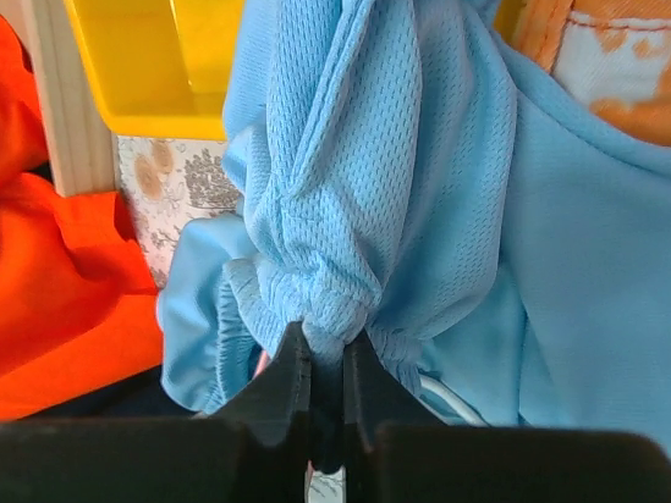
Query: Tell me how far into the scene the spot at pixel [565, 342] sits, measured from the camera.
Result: 0.168 m.
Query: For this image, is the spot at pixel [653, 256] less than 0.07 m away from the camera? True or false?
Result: False.
